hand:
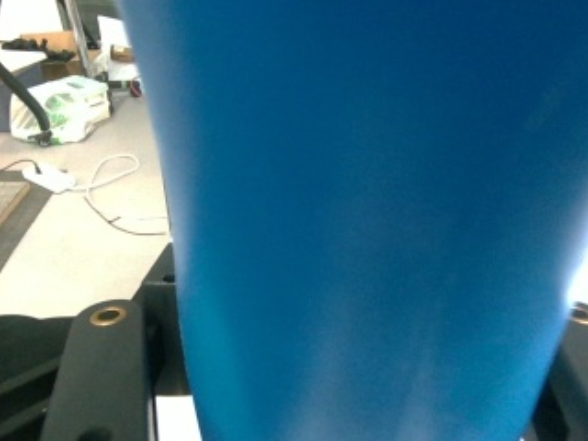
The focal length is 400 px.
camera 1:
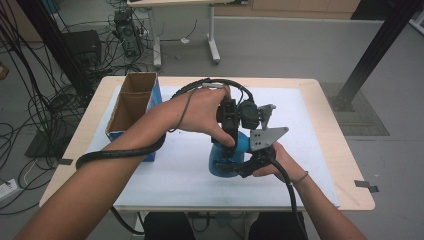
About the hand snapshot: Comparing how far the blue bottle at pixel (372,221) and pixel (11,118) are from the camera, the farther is pixel (11,118).
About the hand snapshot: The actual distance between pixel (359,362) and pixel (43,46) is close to 391.5cm.
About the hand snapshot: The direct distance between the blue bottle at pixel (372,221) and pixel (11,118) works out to 307.5cm.
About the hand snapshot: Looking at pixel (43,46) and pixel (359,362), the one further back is pixel (43,46).
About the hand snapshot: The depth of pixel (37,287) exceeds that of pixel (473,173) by 134.5cm.
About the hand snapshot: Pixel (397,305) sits 5.5cm from the camera.
